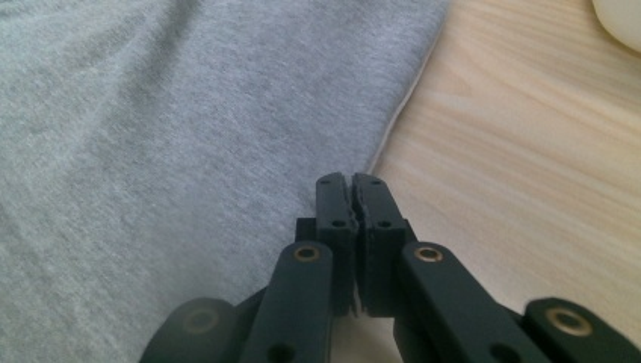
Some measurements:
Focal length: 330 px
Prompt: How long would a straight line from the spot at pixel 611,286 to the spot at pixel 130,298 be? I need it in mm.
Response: My estimate is 143 mm.

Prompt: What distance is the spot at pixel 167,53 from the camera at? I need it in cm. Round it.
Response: Roughly 15 cm.

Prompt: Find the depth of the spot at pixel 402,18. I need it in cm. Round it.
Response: The camera is 15 cm from the spot at pixel 402,18.

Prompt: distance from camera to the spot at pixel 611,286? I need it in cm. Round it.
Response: Somewhere near 10 cm.

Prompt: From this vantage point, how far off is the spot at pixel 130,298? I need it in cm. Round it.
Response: I'd estimate 9 cm.

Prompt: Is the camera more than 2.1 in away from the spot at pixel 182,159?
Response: Yes.

